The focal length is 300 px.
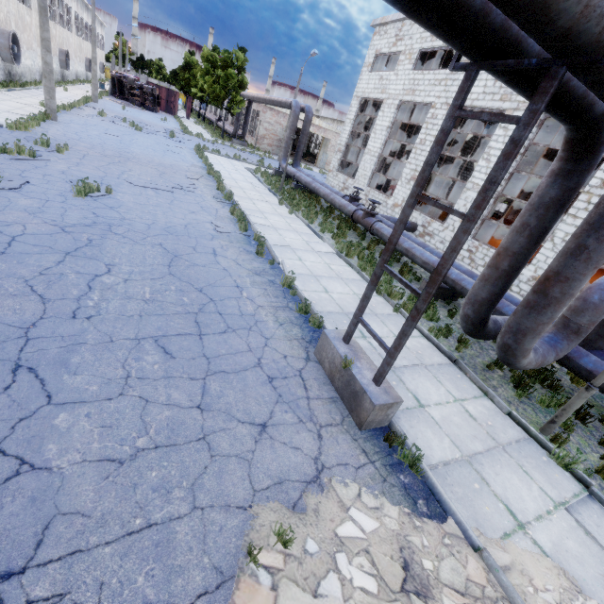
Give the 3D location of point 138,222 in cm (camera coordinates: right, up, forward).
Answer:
(-471, 229, 868)

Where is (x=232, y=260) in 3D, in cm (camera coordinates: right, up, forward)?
(-194, 117, 845)

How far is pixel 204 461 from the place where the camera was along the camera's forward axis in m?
3.54

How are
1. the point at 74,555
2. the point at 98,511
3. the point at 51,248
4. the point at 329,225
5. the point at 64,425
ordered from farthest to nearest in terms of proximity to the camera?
the point at 329,225 > the point at 51,248 > the point at 64,425 > the point at 98,511 > the point at 74,555

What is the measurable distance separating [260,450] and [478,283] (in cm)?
523

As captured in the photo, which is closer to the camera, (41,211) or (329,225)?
(41,211)

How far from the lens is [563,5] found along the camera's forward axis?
2256mm

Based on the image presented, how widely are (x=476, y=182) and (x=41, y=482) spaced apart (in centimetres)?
1673

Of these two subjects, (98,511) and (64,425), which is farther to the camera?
(64,425)

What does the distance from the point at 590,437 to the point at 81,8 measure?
225 ft

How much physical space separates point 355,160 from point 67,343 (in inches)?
996

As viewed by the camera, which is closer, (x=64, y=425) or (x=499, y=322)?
(x=64, y=425)

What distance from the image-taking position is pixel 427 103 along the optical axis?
54.2ft

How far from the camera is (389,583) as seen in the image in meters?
2.97

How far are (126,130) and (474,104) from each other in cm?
2176

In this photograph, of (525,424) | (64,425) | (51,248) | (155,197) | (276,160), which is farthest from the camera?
(276,160)

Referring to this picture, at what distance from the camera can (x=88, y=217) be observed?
798 centimetres

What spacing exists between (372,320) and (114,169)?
39.7 feet

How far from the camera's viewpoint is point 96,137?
16.5 m

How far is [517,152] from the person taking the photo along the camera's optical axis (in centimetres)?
311

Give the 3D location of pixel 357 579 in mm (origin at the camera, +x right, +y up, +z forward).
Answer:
(528, -2658, 2889)

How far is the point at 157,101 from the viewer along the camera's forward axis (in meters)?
38.8

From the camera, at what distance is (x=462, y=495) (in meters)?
4.20
